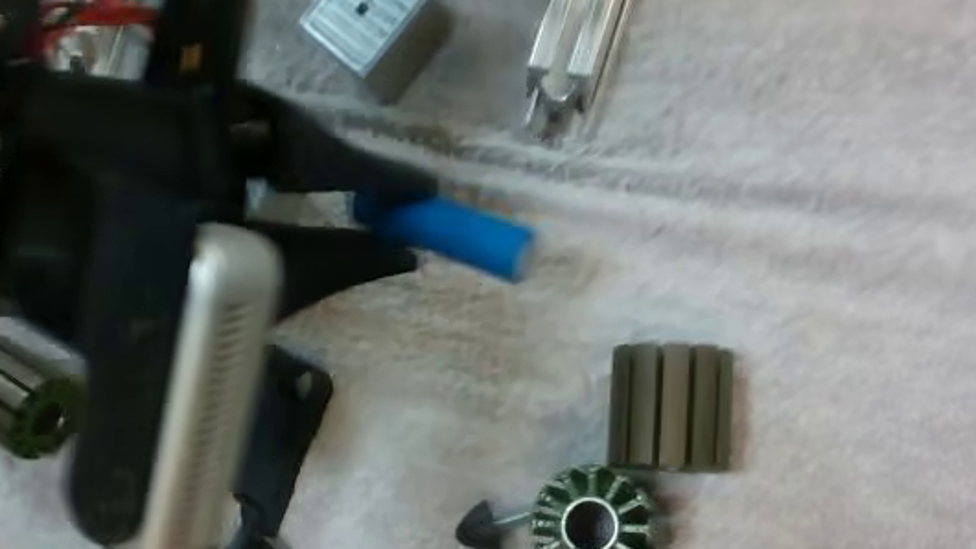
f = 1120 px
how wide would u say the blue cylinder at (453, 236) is Around 1.7 centimeters, I'd say.
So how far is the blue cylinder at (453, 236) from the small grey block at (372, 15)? roughly 12.2 centimeters
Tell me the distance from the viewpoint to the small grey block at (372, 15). About 43.2 centimeters.
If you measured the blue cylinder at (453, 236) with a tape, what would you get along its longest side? I'd put the blue cylinder at (453, 236) at 6.2 centimeters.
